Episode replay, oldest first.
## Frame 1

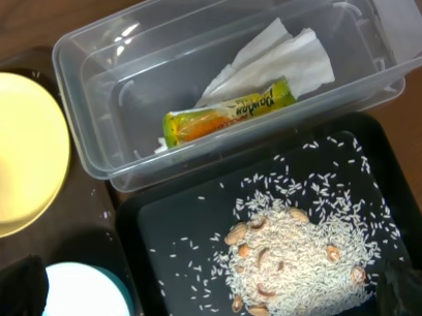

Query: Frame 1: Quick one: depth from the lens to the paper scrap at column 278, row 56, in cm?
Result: Roughly 33.5 cm from the viewpoint.
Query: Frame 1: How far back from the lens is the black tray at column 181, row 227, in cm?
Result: Maybe 35.0 cm.
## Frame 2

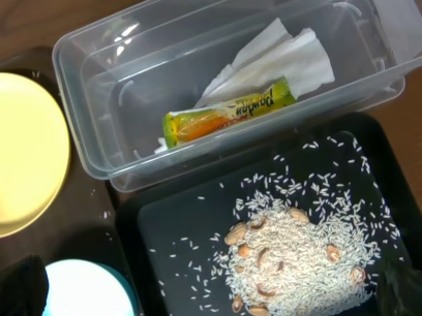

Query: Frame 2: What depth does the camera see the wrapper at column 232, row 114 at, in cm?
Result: The depth is 33.3 cm.
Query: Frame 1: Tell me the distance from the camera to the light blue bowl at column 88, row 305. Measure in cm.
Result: About 34.4 cm from the camera.
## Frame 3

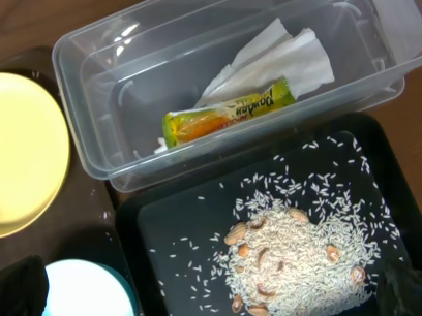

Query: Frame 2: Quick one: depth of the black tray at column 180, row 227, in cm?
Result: Its depth is about 35.1 cm.
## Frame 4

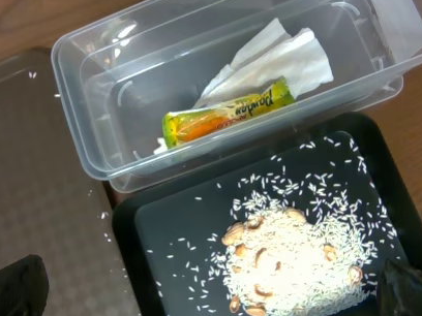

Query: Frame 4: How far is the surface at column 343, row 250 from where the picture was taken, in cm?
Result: About 33.2 cm.
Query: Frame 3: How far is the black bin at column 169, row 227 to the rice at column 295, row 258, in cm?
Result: roughly 13.1 cm
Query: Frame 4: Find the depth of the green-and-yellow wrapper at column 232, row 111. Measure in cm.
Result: That's 33.3 cm.
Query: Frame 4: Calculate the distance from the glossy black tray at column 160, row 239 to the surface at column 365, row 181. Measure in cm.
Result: Somewhere around 21.9 cm.
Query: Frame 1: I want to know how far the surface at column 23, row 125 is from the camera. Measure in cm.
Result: 38.4 cm or so.
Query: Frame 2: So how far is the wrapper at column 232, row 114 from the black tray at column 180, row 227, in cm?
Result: Roughly 12.9 cm in a straight line.
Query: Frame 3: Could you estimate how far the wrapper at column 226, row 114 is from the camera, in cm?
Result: Its depth is about 33.2 cm.
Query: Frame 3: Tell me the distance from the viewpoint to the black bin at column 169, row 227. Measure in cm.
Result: 35.2 cm.
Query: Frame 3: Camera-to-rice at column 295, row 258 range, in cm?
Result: Estimated at 33.5 cm.
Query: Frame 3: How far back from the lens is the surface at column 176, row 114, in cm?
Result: The camera is 32.6 cm from the surface at column 176, row 114.
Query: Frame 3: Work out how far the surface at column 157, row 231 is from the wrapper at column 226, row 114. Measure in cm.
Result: Best guess: 14.3 cm.
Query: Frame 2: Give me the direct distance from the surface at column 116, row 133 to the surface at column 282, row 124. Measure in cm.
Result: Around 18.1 cm, point to point.
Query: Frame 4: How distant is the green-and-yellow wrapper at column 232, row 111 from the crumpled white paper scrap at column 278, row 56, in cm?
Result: About 7.5 cm.
